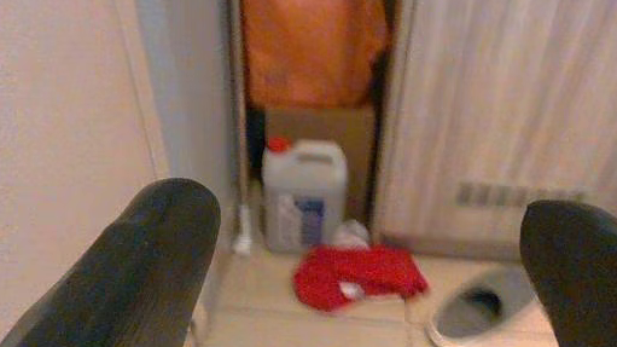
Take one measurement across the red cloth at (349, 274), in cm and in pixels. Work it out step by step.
True span ≈ 25.9 cm
Opposite edges: (292, 285), (416, 263)
Span in pixels = √((416 - 292)² + (285 - 263)²) = 126 px
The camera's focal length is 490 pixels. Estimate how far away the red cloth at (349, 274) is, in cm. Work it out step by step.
Depth = focal length × true span / span in pixels = 490 × 25.9 / 126 = 100.7 cm
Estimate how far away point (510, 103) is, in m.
0.813
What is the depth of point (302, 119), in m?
0.962
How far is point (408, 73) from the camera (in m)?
0.799
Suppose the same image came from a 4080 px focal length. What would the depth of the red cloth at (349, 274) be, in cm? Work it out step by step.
Depth = focal length × true span / span in pixels = 4080 × 25.9 / 126 = 838.7 cm
